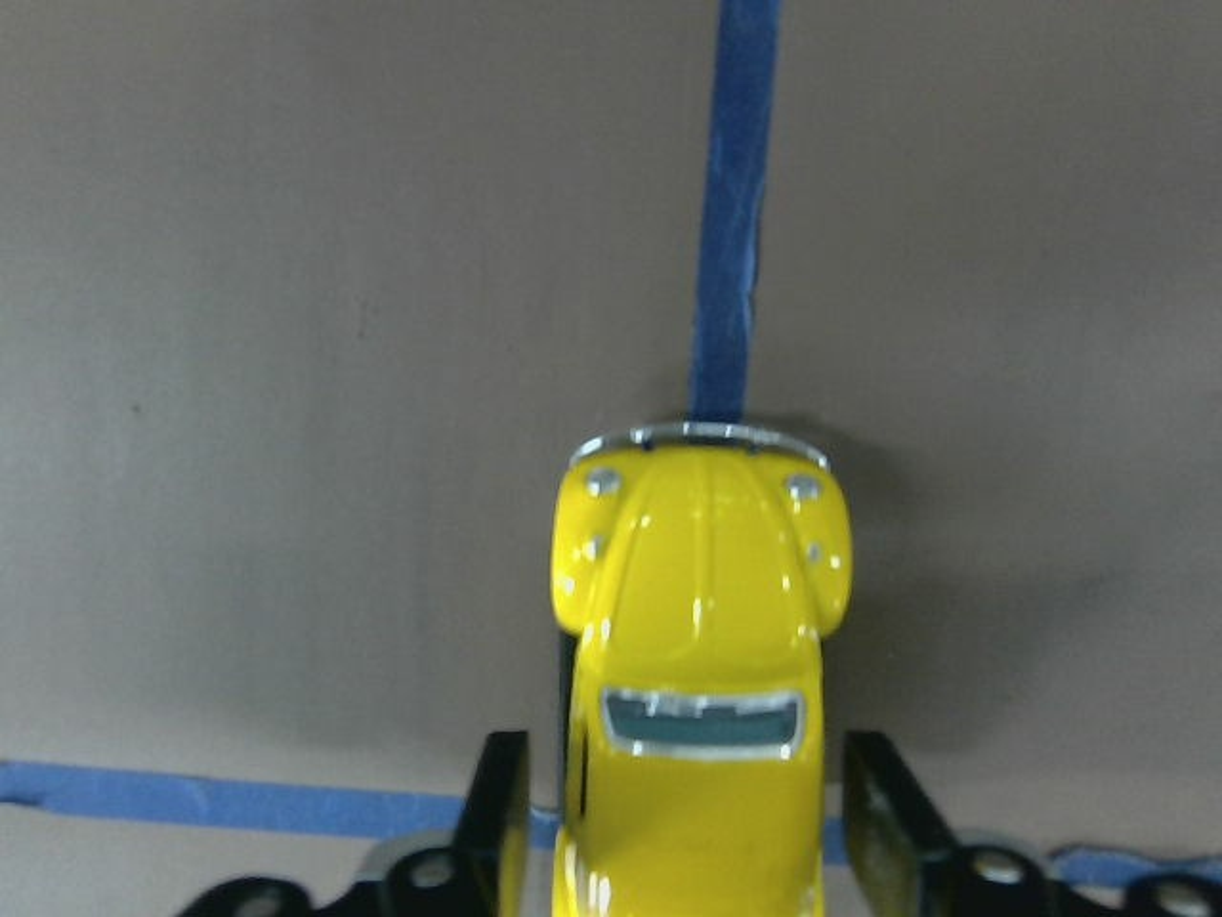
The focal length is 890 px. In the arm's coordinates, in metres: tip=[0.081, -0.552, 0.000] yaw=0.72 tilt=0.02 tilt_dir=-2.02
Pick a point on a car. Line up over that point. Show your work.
Car: at (701, 650)
Going straight down, the gripper lands at: (684, 779)
Offset right in the image ~ 0.001 m
Offset up in the image ~ 0.032 m
Image right, in the arm's axes = (cos(yaw), sin(yaw)) = (cos(0.72), sin(0.72)) = (0.752, 0.659)
Image up, in the arm's axes = (-sin(yaw), cos(yaw)) = (-0.659, 0.752)
Move = offset right * image right + offset up * image up = 0.001 * (0.752, 0.659) + 0.032 * (-0.659, 0.752) = (-0.020, 0.025) m
Target = tip + move = (0.081, -0.552) + (-0.020, 0.025) = (0.061, -0.527) m
Length of the move = sqrt((-0.020)**2 + 0.025**2) = 0.032 m
Already lined up (within 0.02 m)? 0.032 >= 0.02, so no
